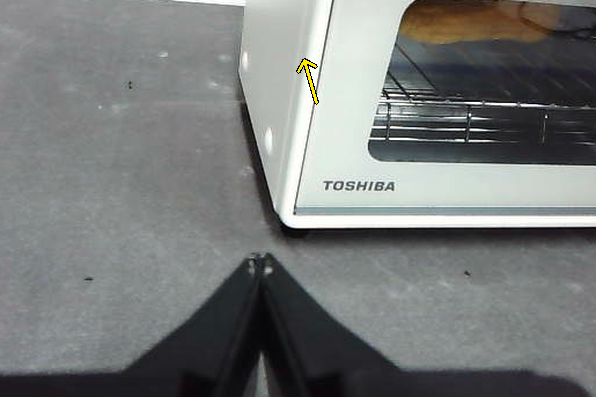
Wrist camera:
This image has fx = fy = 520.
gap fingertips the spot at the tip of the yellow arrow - 14.2 cm
